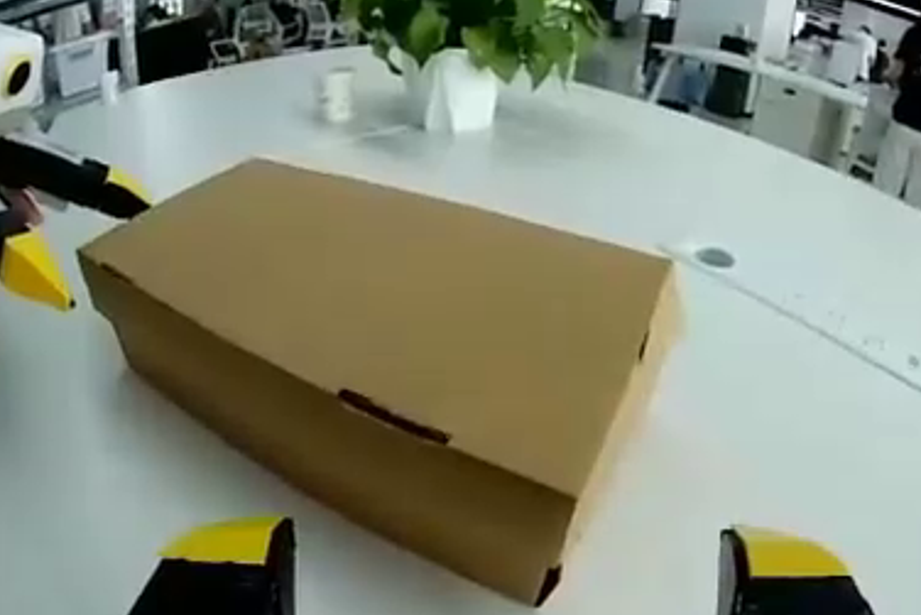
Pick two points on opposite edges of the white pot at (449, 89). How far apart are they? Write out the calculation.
Actual size ≈ 12.7 cm
Opposite edges: (410, 90), (496, 90)
Apparent size = 496 − 410 = 86 px
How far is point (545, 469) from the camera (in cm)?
14.0
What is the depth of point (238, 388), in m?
0.20
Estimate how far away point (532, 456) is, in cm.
14.4
